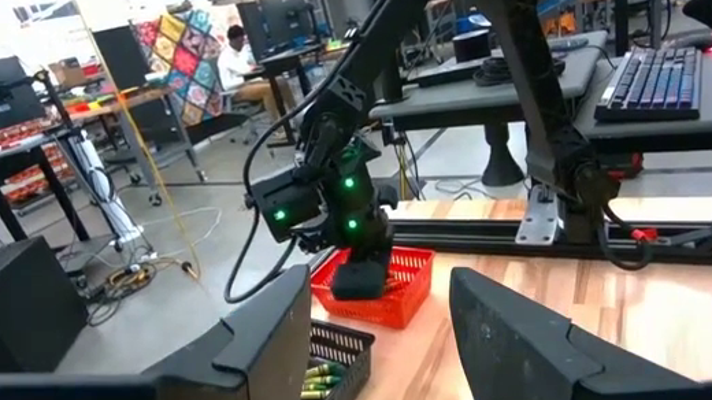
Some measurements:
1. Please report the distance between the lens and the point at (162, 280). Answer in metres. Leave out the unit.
2.736
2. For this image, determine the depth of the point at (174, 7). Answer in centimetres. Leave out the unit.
491.3
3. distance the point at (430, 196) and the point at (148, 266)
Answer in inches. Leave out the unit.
75.6
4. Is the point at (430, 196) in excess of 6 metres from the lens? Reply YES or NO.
NO
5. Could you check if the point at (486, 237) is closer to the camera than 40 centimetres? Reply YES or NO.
NO
